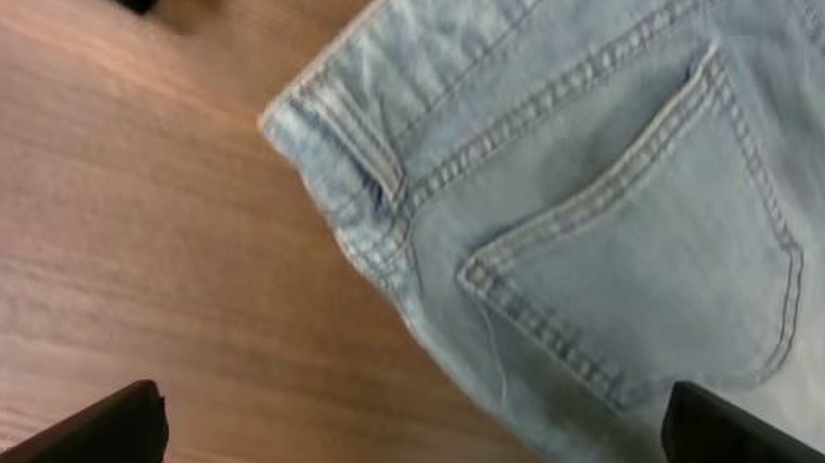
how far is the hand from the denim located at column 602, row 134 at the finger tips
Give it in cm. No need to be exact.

15 cm

